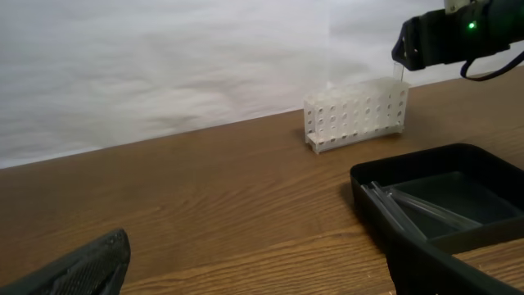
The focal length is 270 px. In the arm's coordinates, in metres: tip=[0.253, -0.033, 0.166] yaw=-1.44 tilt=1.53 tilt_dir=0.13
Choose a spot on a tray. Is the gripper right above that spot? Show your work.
Tray: at (369, 177)
Where the gripper would land: below the image
Offset right in the image ≈ 0.121 m
Offset up in the image ≈ 0.238 m
Image right, in the arm's axes = (cos(yaw), sin(yaw)) = (cos(-1.44), sin(-1.44)) = (0.130, -0.991)
Image up, in the arm's axes = (-sin(yaw), cos(yaw)) = (0.991, 0.130)
Move = offset right * image right + offset up * image up = 0.121 * (0.130, -0.991) + 0.238 * (0.991, 0.130) = (0.252, -0.089) m
New position = tip + move = (0.253, -0.033) + (0.252, -0.089) = (0.505, -0.122) m
Distance to move = sqrt(0.252^2 + (-0.089)^2) = 0.267 m
Lined up (within 0.02 m)? 0.267 >= 0.02, so no
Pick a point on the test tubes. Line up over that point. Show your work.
Test tubes: at (422, 206)
Where the gripper would land: below the image
Offset right in the image ≈ 0.175 m
Offset up in the image ≈ 0.198 m
Image right, in the arm's axes = (cos(yaw), sin(yaw)) = (cos(-1.44), sin(-1.44)) = (0.130, -0.991)
Image up, in the arm's axes = (-sin(yaw), cos(yaw)) = (0.991, 0.130)
Move = offset right * image right + offset up * image up = 0.175 * (0.130, -0.991) + 0.198 * (0.991, 0.130) = (0.219, -0.148) m
New position = tip + move = (0.253, -0.033) + (0.219, -0.148) = (0.472, -0.181) m
Distance to move = sqrt(0.219^2 + (-0.148)^2) = 0.264 m
Lined up before moving (within 0.02 m)? 0.264 >= 0.02, so no
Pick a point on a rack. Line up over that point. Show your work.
Rack: at (356, 115)
Where the gripper would land: below the image
Offset right in the image ≈ 0.139 m
Offset up in the image ≈ 0.378 m
Image right, in the arm's axes = (cos(yaw), sin(yaw)) = (cos(-1.44), sin(-1.44)) = (0.130, -0.991)
Image up, in the arm's axes = (-sin(yaw), cos(yaw)) = (0.991, 0.130)
Move = offset right * image right + offset up * image up = 0.139 * (0.130, -0.991) + 0.378 * (0.991, 0.130) = (0.393, -0.089) m
New position = tip + move = (0.253, -0.033) + (0.393, -0.089) = (0.646, -0.122) m
Distance to move = sqrt(0.393^2 + (-0.089)^2) = 0.403 m
Lined up before moving (within 0.02 m)? 0.403 >= 0.02, so no
